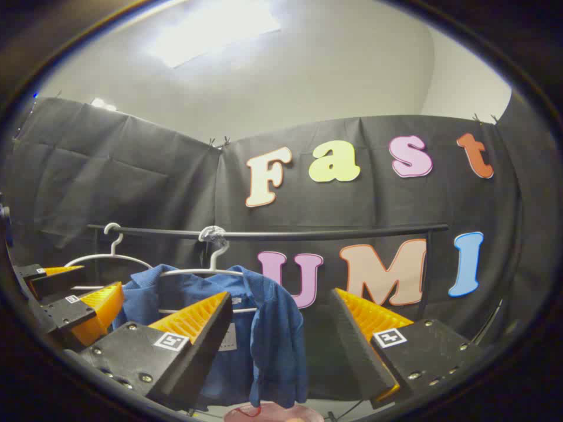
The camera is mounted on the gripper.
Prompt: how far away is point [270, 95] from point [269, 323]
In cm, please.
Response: 144.3 cm.

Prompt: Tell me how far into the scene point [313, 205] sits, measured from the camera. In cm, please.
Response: 77.2 cm.

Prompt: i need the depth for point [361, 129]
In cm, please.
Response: 80.4 cm.

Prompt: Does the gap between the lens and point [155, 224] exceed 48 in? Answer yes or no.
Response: No.

